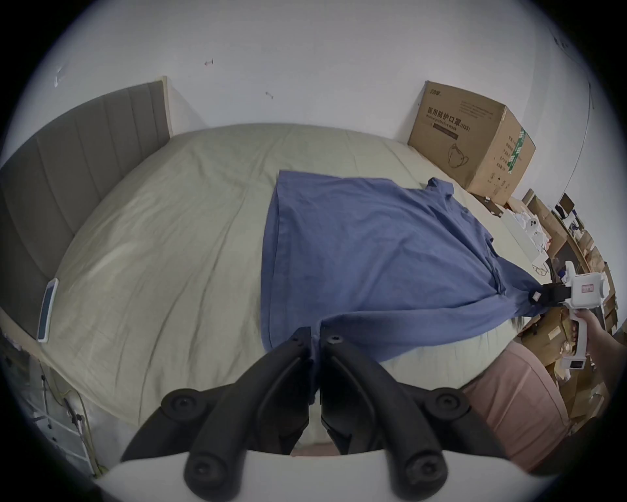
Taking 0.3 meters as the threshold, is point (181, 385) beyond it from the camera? no
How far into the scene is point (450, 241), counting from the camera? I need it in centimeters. around 34.0 centimeters
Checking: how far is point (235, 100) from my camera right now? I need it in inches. around 28.4 inches
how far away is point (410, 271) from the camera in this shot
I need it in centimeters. around 27.6 centimeters
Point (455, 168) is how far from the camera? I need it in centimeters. around 71.2 centimeters
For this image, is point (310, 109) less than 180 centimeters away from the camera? yes
